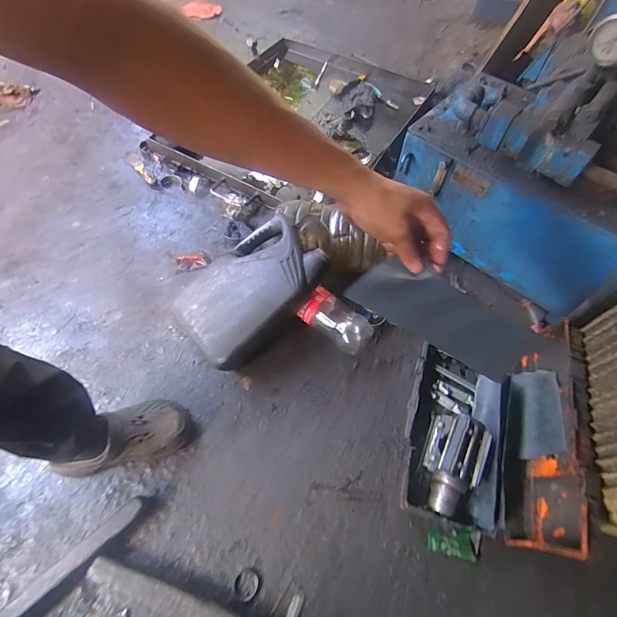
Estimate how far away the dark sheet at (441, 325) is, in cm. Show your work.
Edges: (360, 277), (521, 367)
Actual span ≈ 24.2 cm
Span in pixels = √((521 - 360)² + (367 - 277)²) = 184 px
Focal length ≈ 370 px
Depth = focal length × actual span / span in pixels = 370 × 24.2 / 184 = 48.7 cm
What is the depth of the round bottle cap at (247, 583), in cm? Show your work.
Edges: (247, 567), (247, 603)
Actual span ≈ 6.4 cm
Span in pixels = 603 - 567 = 36 px
Depth = focal length × actual span / span in pixels = 370 × 6.4 / 36 = 65.8 cm
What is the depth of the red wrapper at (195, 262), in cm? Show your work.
Edges: (175, 266), (211, 258)
Actual span ≈ 9.8 cm
Span in pixels = √((211 - 175)² + (266 - 258)²) = 37 px
Depth = focal length × actual span / span in pixels = 370 × 9.8 / 37 = 98.0 cm
